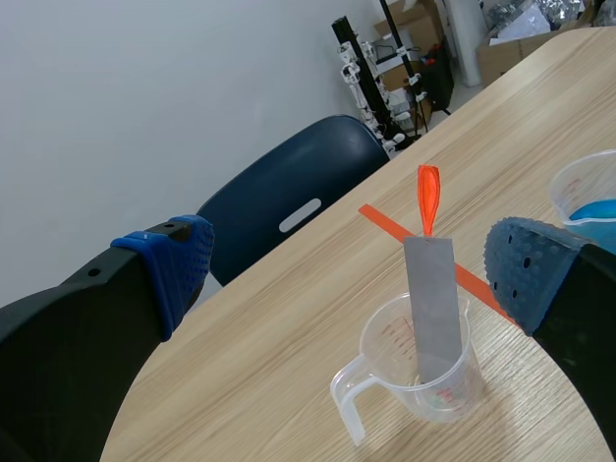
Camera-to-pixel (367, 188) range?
approx. 66.2 centimeters
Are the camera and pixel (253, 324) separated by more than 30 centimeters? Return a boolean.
true
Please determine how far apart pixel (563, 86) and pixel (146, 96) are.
approx. 106.4 centimeters
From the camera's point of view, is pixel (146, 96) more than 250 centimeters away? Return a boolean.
false
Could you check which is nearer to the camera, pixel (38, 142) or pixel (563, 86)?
pixel (563, 86)
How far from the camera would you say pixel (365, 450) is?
approx. 34.6 centimeters
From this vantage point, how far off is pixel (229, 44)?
approx. 135.7 centimeters
